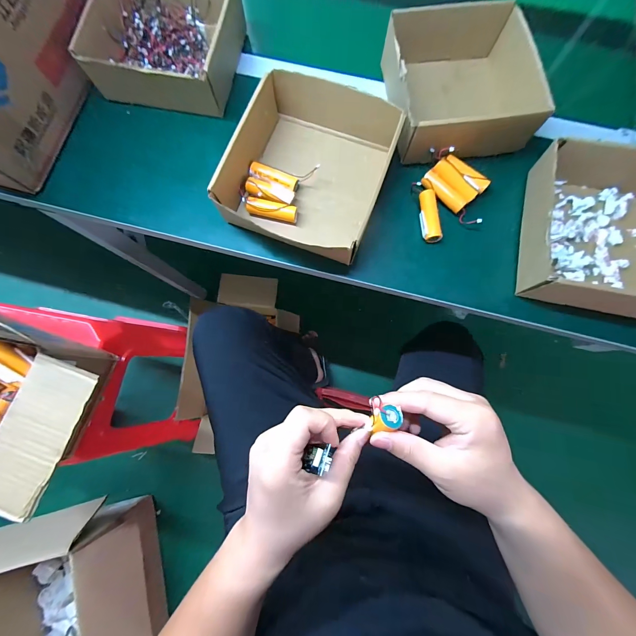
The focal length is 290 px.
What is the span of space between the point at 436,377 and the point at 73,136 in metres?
0.82

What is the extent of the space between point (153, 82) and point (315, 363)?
77.6 cm

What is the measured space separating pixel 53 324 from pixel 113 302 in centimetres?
75.3

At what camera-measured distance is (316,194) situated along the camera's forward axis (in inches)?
16.85

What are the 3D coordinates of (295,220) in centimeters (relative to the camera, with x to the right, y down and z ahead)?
(-3.3, -13.9, 40.8)

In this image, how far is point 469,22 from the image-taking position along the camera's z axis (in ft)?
1.49

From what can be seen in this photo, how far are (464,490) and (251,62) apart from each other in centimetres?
67.9

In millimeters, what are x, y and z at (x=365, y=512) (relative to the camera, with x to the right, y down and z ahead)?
(57, 235, 347)

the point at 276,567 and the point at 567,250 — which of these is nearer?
the point at 276,567

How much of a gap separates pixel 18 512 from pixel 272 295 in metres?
0.74

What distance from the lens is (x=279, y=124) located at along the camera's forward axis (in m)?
0.45

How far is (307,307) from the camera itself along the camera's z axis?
1.13m

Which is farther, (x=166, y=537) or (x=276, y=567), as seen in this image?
(x=166, y=537)

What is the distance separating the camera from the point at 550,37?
709 mm

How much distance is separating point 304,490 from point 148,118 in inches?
22.95

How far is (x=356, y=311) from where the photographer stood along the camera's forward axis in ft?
3.75

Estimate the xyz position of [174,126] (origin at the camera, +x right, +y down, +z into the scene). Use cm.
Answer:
(-23.3, -31.1, 46.4)

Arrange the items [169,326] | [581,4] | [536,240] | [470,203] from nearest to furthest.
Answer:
[536,240] → [470,203] → [581,4] → [169,326]

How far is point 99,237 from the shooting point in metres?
0.63

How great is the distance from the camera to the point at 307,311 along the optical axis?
1134mm

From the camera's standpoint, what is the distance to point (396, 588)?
299mm

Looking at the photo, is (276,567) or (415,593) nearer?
(276,567)

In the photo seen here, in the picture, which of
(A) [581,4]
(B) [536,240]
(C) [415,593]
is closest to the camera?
(C) [415,593]
